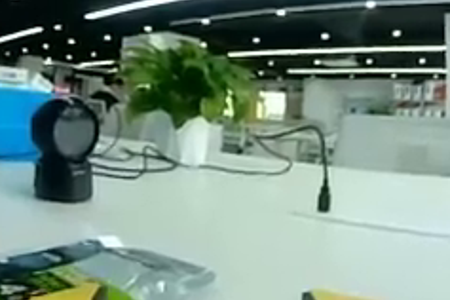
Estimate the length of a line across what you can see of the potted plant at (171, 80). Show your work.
Real size ≈ 26.1 cm
Edges: (136, 48), (213, 118)
Size in the image = √((213 − 136)² + (118 − 48)²) = 104 px
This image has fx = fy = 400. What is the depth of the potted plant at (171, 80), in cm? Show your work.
Depth = focal length × real size / size in the image = 400 × 26.1 / 104 = 100.4 cm
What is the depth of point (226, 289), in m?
0.268
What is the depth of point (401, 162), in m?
1.057
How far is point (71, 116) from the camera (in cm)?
49.2
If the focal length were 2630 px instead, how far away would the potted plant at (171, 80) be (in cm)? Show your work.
Depth = focal length × real size / size in the image = 2630 × 26.1 / 104 = 660.0 cm
